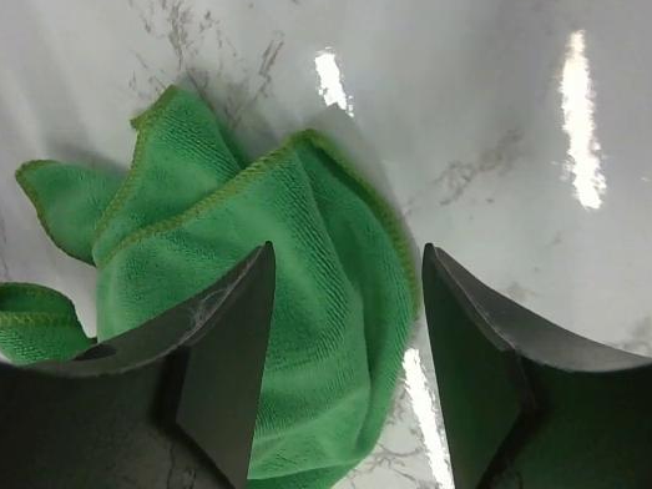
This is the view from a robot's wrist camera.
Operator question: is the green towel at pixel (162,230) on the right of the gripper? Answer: No.
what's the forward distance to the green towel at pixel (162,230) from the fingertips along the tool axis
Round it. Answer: Something like 3 centimeters.
